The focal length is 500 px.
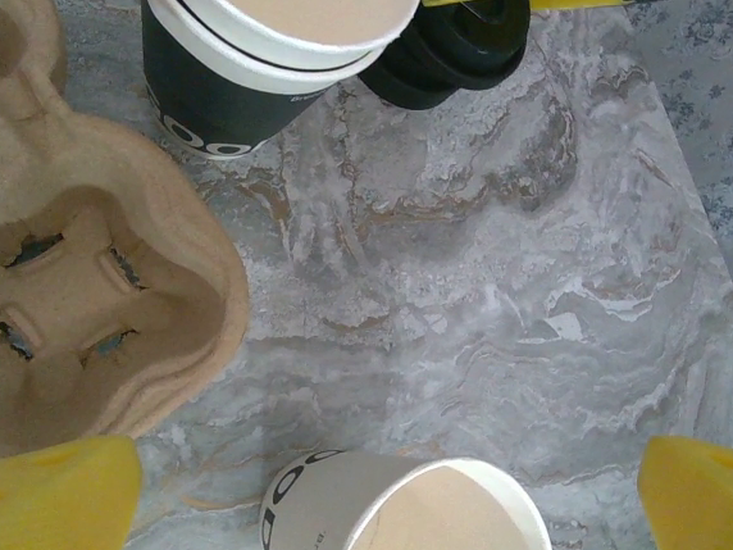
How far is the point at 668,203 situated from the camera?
43.1 centimetres

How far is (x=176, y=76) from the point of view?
0.18 meters

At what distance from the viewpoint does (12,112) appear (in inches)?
6.44

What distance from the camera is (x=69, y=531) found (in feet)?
0.25

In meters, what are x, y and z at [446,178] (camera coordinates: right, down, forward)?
(0.051, -0.061, 0.319)

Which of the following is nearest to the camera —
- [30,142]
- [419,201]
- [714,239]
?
[30,142]

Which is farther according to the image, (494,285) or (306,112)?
(494,285)

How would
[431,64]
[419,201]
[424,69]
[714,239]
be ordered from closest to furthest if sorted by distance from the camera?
[431,64], [424,69], [419,201], [714,239]

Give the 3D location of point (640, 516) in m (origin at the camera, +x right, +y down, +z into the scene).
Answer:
(0.198, 0.174, 0.354)

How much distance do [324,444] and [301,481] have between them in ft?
0.15

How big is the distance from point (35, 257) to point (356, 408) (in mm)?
161

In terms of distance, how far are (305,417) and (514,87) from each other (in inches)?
10.71

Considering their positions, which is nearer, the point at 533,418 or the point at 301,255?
the point at 301,255

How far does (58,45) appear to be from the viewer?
0.17 m

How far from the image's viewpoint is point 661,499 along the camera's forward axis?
0.09 m

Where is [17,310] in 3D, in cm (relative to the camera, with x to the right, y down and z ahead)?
(-12.7, 1.3, 18.5)

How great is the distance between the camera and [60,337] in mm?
192

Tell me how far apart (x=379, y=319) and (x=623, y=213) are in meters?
0.24

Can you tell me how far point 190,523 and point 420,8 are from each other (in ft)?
0.88

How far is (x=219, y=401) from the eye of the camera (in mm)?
236

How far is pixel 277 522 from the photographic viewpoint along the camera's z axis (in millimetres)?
202

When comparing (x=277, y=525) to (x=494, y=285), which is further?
(x=494, y=285)

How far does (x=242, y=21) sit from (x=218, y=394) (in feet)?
0.54
